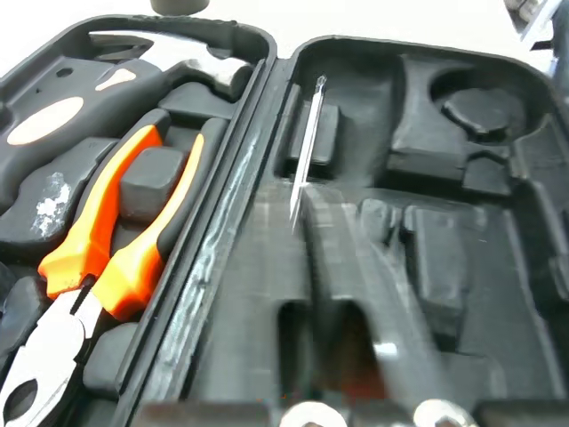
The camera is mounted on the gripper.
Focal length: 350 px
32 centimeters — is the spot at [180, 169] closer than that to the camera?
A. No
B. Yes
B.
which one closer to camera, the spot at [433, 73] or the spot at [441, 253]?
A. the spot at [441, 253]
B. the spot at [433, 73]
A.
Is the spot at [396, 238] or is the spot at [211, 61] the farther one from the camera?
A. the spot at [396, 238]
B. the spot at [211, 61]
B.
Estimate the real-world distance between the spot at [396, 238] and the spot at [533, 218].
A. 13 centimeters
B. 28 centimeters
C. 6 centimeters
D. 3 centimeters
C.
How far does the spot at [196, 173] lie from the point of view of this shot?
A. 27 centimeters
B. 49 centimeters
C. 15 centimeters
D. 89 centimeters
C.
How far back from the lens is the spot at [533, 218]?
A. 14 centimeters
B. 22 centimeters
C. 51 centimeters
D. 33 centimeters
A.
